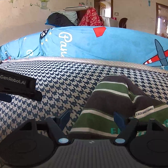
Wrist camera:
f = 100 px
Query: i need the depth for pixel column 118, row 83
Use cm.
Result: Looks like 20.2cm.
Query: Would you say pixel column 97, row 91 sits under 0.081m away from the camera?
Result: No.
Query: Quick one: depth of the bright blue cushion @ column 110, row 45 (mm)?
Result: It's roughly 392mm from the lens.
